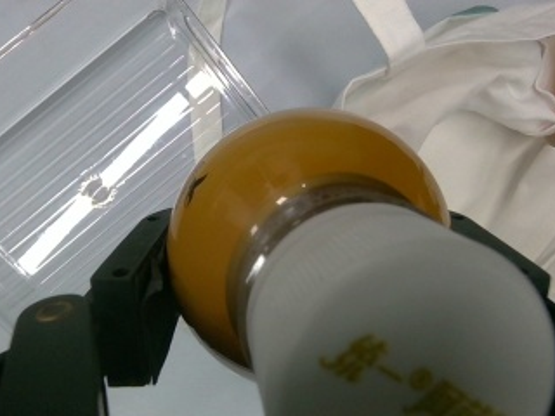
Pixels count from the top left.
Query: When you look at this picture and think about how far things are from the camera, which would you say is nearer, the surface at x=134, y=359 or the surface at x=226, y=120?
Result: the surface at x=134, y=359
Query: please estimate depth for the surface at x=299, y=155
Give it in cm.
Result: 8 centimeters
Query: Find the depth of the surface at x=14, y=295. Give it in cm.
Result: 29 centimeters
Query: Check whether the distance from the camera to the surface at x=170, y=396 exceeds 50 centimeters.
Result: no
Query: What's the depth of the surface at x=463, y=156 in this frame in cm?
Result: 32 centimeters
Query: How far is the surface at x=193, y=136 from me, looking through this camera in cm?
Result: 29 centimeters
Query: How far is the surface at x=226, y=120 located from the surface at x=134, y=359 in cm?
Result: 24 centimeters
